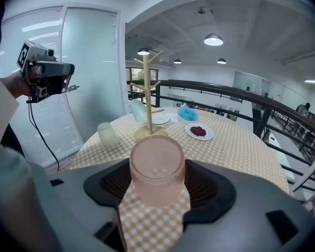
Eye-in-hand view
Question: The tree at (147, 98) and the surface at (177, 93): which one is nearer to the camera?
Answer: The tree at (147, 98).

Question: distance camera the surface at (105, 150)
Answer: 32.6 cm.

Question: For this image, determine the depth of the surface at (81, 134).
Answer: 121.3 cm.

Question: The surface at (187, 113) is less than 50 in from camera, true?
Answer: Yes.

